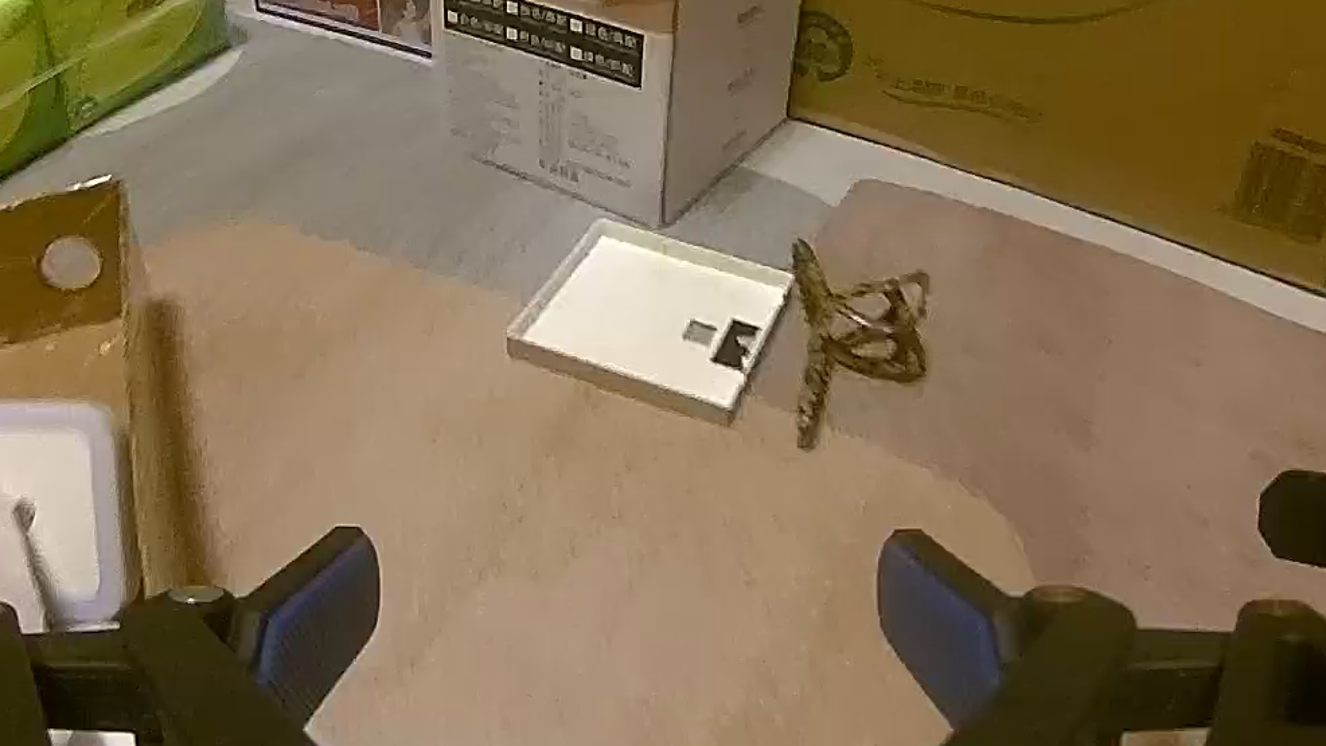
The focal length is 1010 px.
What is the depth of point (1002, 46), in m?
0.450
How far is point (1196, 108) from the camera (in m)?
0.416
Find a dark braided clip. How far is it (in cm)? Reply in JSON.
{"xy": [854, 324], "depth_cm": 39.4}
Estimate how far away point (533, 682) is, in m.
0.265
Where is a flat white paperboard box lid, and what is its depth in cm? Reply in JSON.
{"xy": [659, 324], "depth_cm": 38.6}
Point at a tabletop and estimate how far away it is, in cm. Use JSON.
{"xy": [605, 526], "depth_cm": 31.1}
